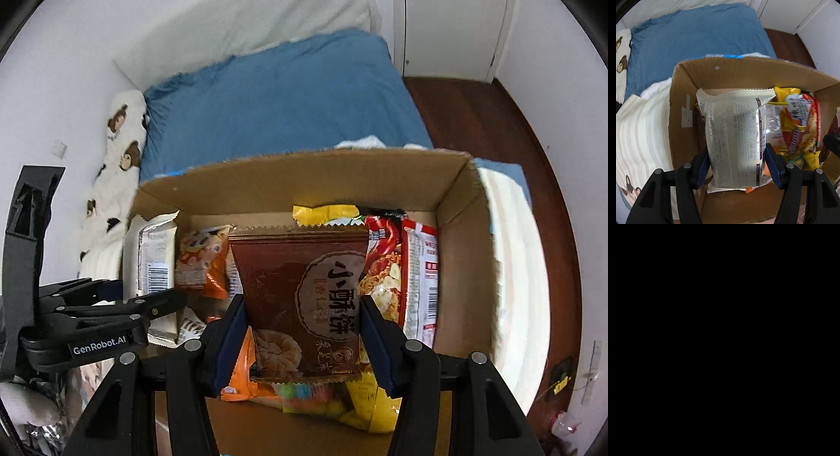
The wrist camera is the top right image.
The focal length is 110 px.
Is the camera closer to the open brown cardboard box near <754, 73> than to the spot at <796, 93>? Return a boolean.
true

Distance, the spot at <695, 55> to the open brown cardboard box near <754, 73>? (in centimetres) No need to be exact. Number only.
67

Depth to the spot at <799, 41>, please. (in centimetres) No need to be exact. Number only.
132

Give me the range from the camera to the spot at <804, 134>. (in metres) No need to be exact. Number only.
0.19

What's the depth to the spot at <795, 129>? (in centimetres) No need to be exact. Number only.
19

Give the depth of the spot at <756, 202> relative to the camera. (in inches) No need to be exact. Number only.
6

